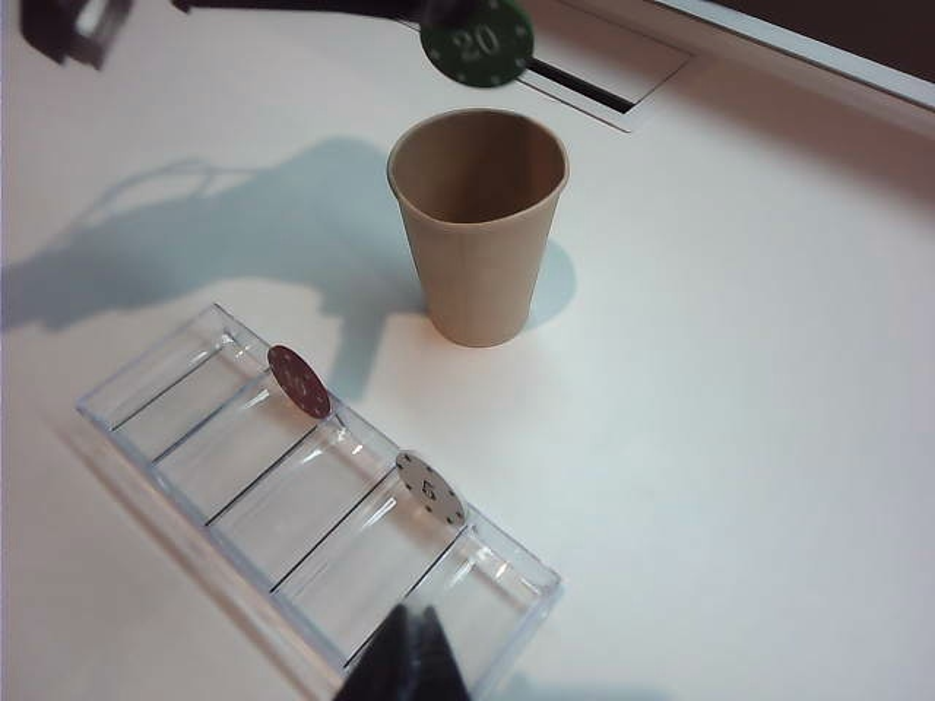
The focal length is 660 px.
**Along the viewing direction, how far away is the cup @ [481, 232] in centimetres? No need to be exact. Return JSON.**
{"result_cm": 26}

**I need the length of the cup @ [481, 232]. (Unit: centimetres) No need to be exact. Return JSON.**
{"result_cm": 11}

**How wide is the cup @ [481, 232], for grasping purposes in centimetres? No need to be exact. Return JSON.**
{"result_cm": 7}

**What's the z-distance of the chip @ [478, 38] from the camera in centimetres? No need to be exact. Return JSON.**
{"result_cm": 22}

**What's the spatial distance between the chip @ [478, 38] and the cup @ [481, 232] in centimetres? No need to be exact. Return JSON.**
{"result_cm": 7}

